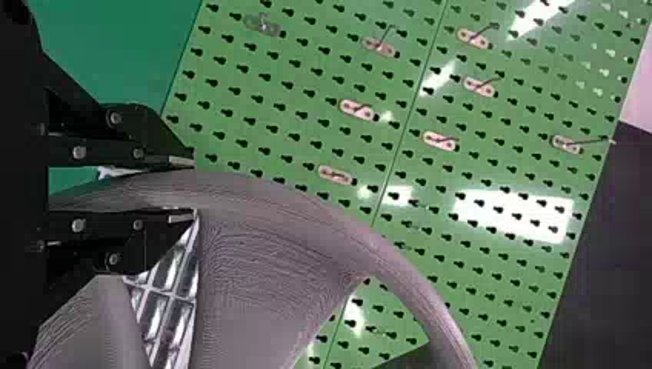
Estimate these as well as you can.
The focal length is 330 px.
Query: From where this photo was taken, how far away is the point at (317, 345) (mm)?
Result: 710
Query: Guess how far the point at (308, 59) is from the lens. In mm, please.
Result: 699
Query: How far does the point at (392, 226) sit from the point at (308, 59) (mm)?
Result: 401
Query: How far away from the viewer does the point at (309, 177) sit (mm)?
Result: 702
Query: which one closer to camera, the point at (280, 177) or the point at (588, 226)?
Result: point at (280, 177)
